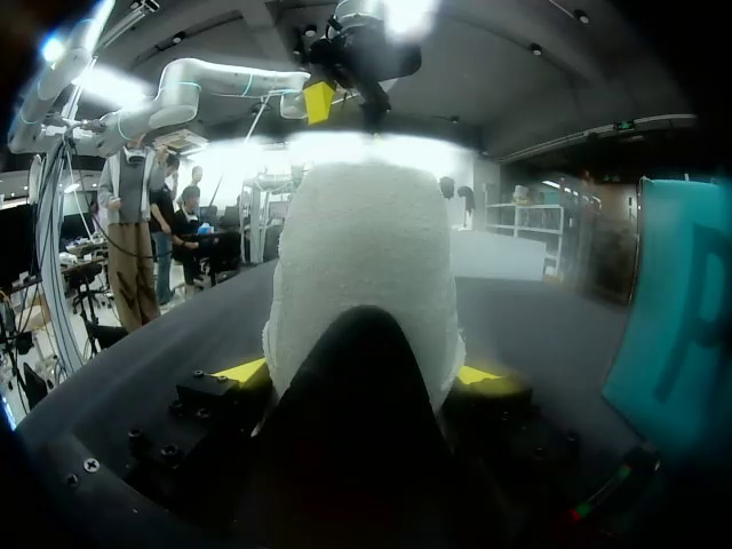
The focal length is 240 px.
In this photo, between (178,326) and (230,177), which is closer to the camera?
(178,326)

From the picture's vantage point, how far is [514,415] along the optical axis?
0.197 feet

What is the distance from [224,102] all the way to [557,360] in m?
4.52

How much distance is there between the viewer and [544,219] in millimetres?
2742

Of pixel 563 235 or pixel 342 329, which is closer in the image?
pixel 342 329

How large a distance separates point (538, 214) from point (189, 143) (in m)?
5.96

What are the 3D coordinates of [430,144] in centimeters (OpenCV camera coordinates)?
(144.1, -263.1, 411.3)

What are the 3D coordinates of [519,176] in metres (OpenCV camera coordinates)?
(3.418, -2.128, 3.928)

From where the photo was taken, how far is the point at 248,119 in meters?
3.40

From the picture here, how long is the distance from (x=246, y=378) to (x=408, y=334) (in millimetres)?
67

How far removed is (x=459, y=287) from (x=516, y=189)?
14.042 feet

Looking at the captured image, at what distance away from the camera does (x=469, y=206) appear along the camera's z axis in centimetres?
436.2

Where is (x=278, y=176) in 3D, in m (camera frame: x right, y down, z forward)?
(-0.641, -0.815, 1.761)

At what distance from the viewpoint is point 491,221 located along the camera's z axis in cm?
442.3

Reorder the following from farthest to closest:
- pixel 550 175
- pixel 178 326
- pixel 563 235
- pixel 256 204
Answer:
pixel 550 175 → pixel 563 235 → pixel 256 204 → pixel 178 326

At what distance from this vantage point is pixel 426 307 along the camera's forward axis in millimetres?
70

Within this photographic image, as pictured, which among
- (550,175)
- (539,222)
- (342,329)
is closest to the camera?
(342,329)

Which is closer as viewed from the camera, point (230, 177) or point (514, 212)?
point (230, 177)

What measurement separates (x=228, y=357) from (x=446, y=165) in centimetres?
505.7

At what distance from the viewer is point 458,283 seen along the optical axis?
41.9 cm

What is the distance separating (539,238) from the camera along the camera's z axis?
9.705 feet

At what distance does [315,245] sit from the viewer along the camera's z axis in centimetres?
6.5

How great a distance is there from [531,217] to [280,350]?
4.27 m
